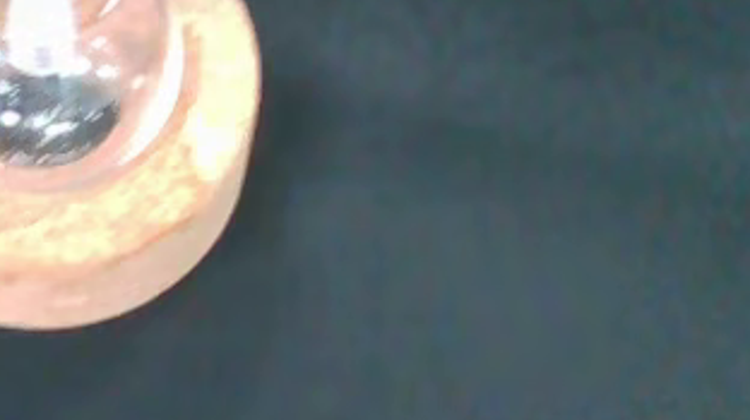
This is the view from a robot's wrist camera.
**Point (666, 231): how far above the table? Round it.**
0cm

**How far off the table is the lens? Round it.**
26cm

